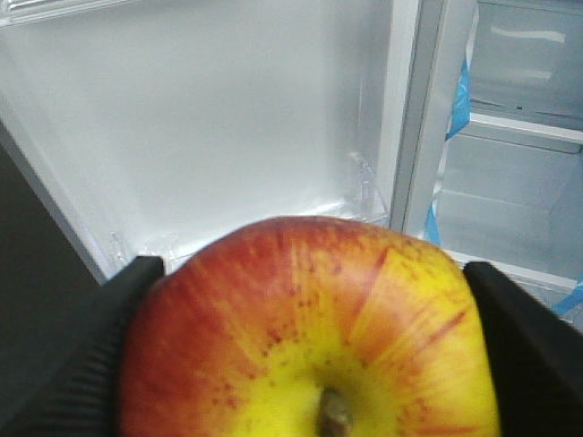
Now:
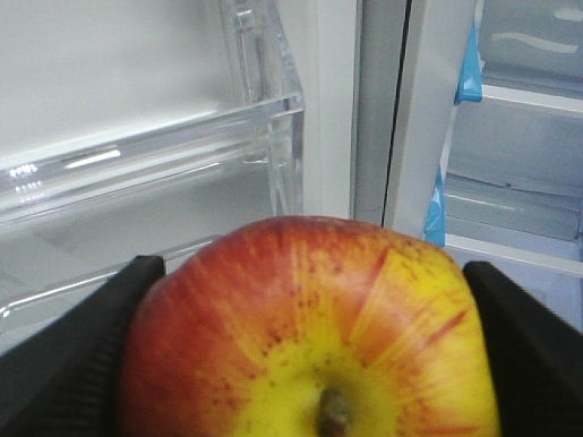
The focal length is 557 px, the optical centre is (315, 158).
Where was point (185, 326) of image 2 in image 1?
on the gripper
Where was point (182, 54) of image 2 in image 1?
out of view
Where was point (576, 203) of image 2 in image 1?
[581, 120]
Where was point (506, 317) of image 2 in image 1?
on the gripper
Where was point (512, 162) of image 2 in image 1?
[524, 83]
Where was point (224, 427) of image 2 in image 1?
moved
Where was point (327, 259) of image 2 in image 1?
moved
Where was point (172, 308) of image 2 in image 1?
on the gripper
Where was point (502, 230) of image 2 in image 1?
[514, 145]
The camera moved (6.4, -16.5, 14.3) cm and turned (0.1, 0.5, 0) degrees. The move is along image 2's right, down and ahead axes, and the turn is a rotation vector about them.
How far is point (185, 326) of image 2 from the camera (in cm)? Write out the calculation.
Match in image 1: it moves with the camera, so can't triangulate
Estimated depth ≈ 8.8 cm
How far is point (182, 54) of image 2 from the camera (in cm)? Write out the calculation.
Match in image 1: out of view, so can't triangulate
Estimated depth ≈ 21.3 cm
